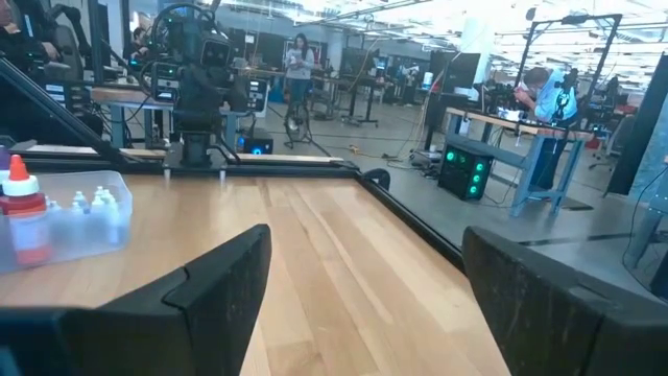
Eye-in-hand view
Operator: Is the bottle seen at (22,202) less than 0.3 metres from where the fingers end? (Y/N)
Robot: N
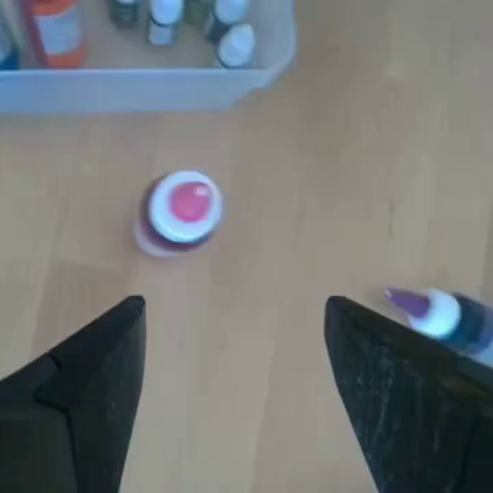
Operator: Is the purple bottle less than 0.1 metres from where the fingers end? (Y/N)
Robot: N
